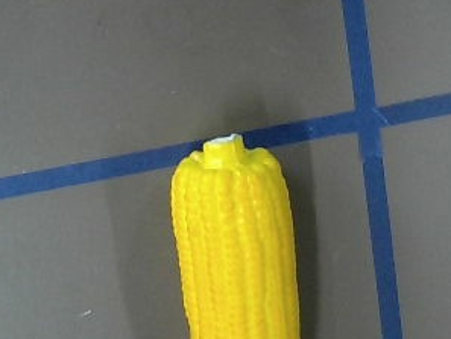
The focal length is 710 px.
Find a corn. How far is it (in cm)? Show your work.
Location: (231, 204)
Edge pixels: (188, 323), (298, 308)
Apparent size = √((298 − 188)² + (323 − 308)²) = 111 px
Real size ≈ 4.8 cm
Distance from the camera = focal length × real size / apparent size = 710 × 4.8 / 111 = 30.7 cm
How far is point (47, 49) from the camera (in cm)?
31.4
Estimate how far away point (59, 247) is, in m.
0.33
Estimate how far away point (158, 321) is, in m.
0.34
